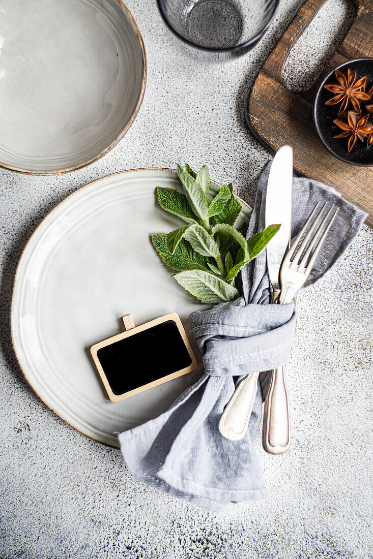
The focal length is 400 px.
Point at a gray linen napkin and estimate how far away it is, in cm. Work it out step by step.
Location: (228, 361)
Edge pixels: (172, 495), (323, 184)
Span in the image = sqrt((323 - 172)^2 + (495 - 184)^2) = 346 px
Real span: about 26.2 cm
Distance = focal length * real span / span in the image = 400 * 26.2 / 346 = 30.3 cm
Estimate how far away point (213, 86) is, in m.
0.34
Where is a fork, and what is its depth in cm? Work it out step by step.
Location: (287, 293)
Edge pixels: (268, 452), (318, 202)
Span in the image = sqrt((318 - 268)^2 + (452 - 202)^2) = 255 px
Real span: about 19.6 cm
Distance = focal length * real span / span in the image = 400 * 19.6 / 255 = 30.7 cm
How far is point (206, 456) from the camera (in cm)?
30.6
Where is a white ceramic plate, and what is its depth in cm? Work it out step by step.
Location: (95, 296)
Edge pixels: (73, 426), (120, 173)
Span in the image = sqrt((120 - 73)^2 + (426 - 173)^2) = 257 px
Real span: about 20.9 cm
Distance = focal length * real span / span in the image = 400 * 20.9 / 257 = 32.5 cm
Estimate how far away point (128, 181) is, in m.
0.32
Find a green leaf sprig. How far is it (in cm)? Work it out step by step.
Location: (206, 238)
Edge pixels: (185, 163), (224, 300)
Span in the image = sqrt((224 - 185)^2 + (300 - 163)^2) = 142 px
Real span: about 10.9 cm
Distance = focal length * real span / span in the image = 400 * 10.9 / 142 = 30.7 cm
